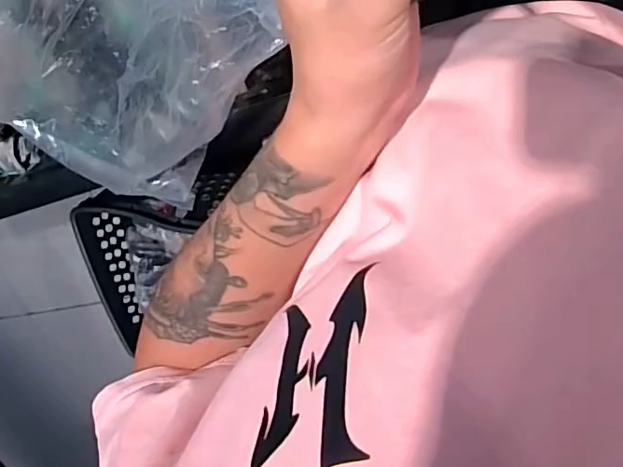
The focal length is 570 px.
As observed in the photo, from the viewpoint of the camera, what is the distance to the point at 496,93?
0.856ft

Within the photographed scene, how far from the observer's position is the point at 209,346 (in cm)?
34.3

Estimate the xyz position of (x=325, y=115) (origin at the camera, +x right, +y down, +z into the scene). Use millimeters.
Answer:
(6, -49, 234)

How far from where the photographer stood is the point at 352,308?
0.224 metres

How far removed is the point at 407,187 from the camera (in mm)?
263

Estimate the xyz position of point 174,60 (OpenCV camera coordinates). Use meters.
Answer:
(-0.086, -0.100, 0.329)

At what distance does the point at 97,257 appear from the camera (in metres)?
1.114

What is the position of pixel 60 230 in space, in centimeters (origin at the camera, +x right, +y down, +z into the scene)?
(-86.2, 2.8, 183.1)

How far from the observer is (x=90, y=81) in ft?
1.318

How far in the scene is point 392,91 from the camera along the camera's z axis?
233 millimetres

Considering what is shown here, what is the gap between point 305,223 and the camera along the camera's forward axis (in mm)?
289

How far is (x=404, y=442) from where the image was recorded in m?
0.175
